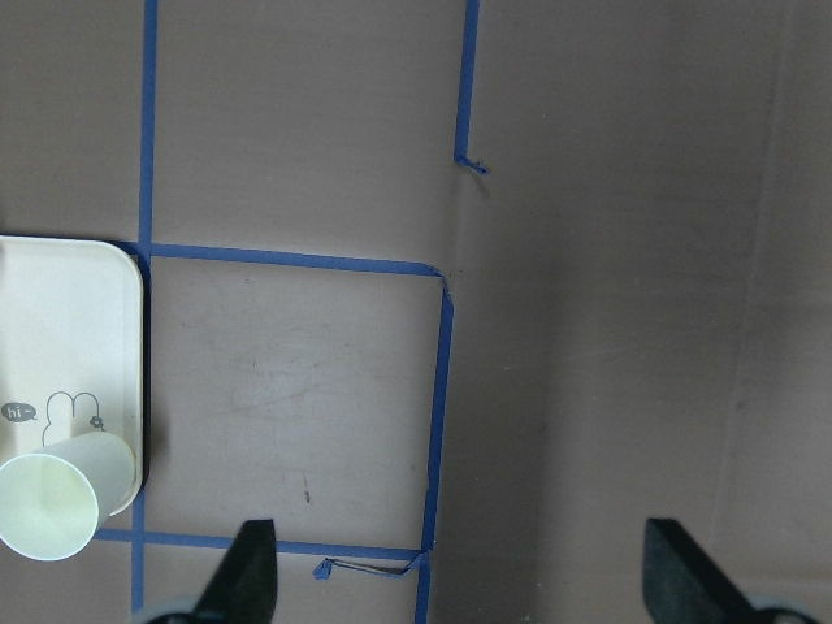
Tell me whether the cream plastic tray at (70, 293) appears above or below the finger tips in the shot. Above.
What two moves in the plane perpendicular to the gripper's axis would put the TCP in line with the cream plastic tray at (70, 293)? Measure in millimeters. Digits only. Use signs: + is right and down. (-290, -38)
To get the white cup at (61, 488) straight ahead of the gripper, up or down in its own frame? down
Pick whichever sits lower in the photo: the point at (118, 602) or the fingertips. The point at (118, 602).
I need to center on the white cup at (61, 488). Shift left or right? left
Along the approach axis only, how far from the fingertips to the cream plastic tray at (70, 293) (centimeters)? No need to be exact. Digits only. 32
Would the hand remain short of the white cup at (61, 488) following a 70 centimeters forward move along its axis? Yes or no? No.
